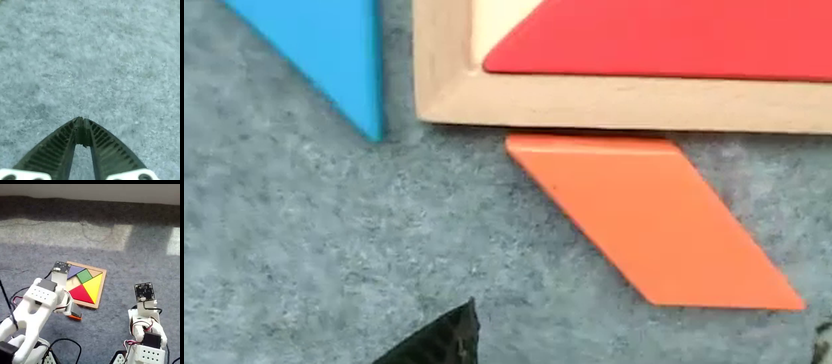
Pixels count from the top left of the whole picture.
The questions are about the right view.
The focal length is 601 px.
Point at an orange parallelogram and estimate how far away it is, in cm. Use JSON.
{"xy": [651, 219], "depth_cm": 12.3}
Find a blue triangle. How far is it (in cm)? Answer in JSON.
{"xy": [304, 20], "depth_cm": 10.8}
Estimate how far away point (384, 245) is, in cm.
13.8
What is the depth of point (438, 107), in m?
0.115
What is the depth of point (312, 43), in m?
0.110
